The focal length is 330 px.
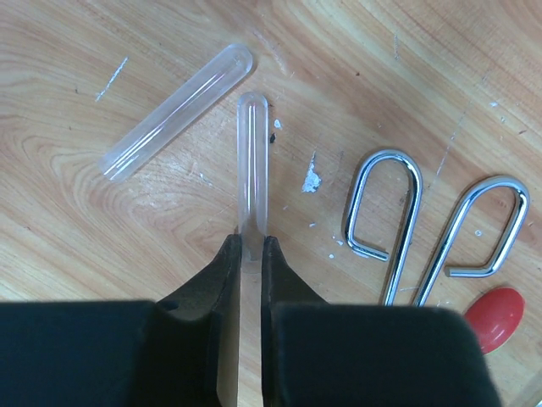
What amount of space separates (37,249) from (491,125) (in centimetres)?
21.3

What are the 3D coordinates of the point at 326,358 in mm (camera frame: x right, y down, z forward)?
(5, 14, 30)

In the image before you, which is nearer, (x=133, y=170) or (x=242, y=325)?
(x=242, y=325)

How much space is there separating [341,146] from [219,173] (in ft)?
0.177

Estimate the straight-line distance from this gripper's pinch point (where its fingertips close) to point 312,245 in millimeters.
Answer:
27

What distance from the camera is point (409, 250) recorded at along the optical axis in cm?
15.3

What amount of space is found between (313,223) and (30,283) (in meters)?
0.143

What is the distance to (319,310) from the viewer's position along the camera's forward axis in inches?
1.30

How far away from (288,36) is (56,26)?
93 mm

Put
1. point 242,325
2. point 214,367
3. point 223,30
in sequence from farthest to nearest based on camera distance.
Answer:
point 223,30, point 242,325, point 214,367

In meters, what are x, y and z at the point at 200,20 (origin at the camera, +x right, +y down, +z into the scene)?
(-0.027, -0.071, 0.128)

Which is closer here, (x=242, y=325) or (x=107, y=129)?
(x=242, y=325)

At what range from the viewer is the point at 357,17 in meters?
0.127

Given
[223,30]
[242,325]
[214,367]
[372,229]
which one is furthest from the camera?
[372,229]

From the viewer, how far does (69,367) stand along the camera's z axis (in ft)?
0.097

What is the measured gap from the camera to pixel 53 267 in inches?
6.30

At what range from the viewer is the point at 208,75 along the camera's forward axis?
0.434 feet

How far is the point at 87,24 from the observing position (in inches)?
5.11

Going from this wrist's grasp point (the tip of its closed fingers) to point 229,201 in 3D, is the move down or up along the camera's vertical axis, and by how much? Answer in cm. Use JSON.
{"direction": "up", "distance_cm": 2.0}

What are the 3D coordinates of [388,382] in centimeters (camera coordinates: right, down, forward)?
(1.1, 1.6, 2.9)

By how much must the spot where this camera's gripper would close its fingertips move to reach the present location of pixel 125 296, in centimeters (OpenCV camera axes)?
(-6.5, 2.8, 1.4)

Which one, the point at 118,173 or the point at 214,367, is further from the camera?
the point at 118,173

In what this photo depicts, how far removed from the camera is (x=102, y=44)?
13.2cm

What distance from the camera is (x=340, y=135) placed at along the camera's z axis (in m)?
0.139

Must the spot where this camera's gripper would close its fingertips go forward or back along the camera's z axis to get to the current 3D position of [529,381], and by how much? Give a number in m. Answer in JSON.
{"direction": "forward", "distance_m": 0.022}

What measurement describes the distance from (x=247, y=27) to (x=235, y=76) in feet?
0.063

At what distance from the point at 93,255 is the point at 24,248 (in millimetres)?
34
